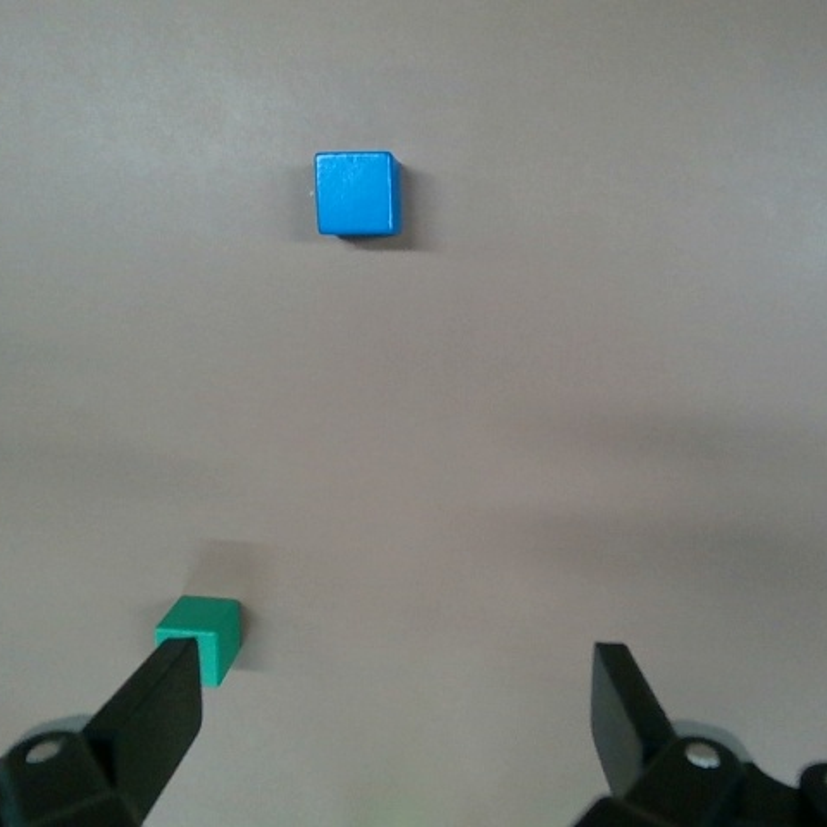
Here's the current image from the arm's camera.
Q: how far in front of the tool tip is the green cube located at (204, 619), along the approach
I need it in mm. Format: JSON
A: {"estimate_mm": 349}
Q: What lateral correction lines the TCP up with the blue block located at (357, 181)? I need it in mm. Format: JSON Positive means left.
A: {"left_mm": 43}
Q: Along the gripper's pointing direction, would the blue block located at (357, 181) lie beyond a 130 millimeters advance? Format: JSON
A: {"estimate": true}
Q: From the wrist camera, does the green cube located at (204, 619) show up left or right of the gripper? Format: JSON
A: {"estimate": "left"}
